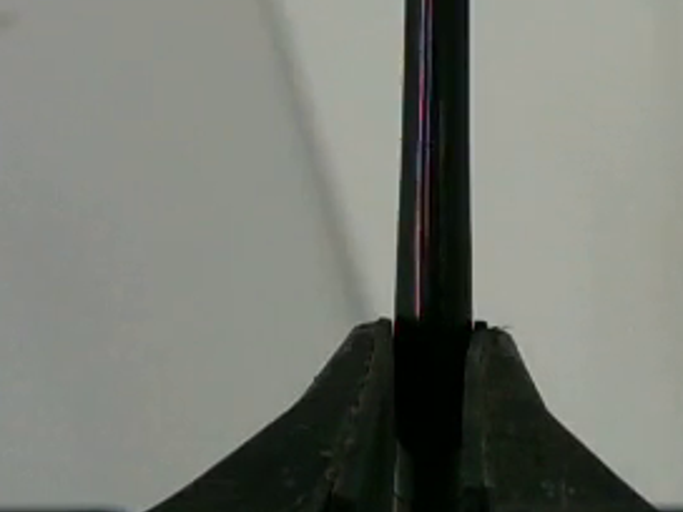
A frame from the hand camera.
Query: Work out how far point (659,442) is from point (249,425).
A) 0.069 m
B) 0.128 m
C) 0.239 m
D) 0.037 m
Result: C) 0.239 m
Query: How far into the scene is point (664,307), counting from the camera?
A) 0.395 m
B) 0.140 m
C) 0.235 m
Result: A) 0.395 m
Query: Judging from the image, how far is point (659,407) from point (390,385)?
A) 0.170 m
B) 0.341 m
Result: B) 0.341 m
